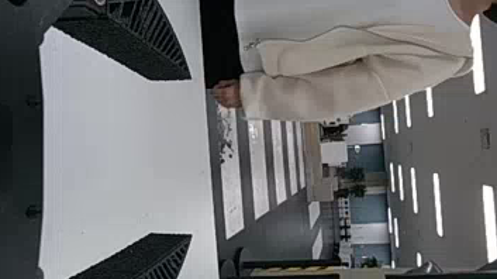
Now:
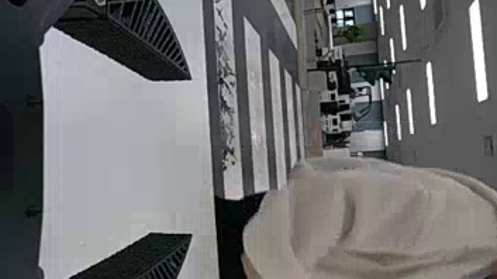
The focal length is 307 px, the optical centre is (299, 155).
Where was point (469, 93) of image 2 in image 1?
[466, 86]
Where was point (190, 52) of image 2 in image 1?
[187, 43]
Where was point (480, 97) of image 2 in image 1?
[477, 91]
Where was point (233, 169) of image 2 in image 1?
[230, 163]
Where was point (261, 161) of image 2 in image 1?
[258, 154]
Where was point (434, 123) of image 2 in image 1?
[431, 116]
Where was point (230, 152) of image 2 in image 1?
[227, 146]
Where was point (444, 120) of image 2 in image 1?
[441, 113]
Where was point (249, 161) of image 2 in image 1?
[247, 154]
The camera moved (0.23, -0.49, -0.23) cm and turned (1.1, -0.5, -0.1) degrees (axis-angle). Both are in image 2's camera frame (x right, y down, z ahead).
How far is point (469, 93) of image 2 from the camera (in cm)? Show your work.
In image 1: (466, 86)
Lens distortion: small
With the camera's turn undone = (466, 86) rotated by (-1.1, 0.5, 0.1) degrees = (469, 92)
Parallax in y = 92 - 93 = -1 px, too small to triangulate
Estimated depth ~ 423.8 cm
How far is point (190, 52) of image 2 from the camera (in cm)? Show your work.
In image 1: (187, 43)
Lens distortion: small
With the camera's turn undone = (187, 43) rotated by (-1.1, 0.5, 0.1) degrees = (191, 50)
Parallax in y = 50 - 52 = -2 px, too small to triangulate
Estimated depth ~ 61.7 cm
